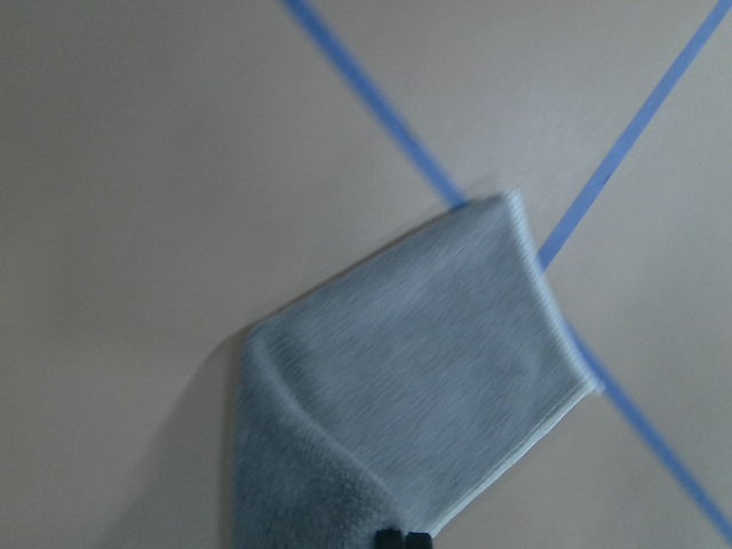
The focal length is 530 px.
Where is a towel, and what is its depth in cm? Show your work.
Pixel: (403, 383)
Edges: (233, 494), (556, 306)
Apparent size = sqrt((556 - 233)^2 + (494 - 306)^2) = 374 px
Real size: about 19.1 cm
Distance from the camera = focal length * real size / apparent size = 530 * 19.1 / 374 = 27.1 cm
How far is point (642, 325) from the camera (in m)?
0.319
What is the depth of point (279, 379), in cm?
22.6
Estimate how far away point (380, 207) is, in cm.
25.5
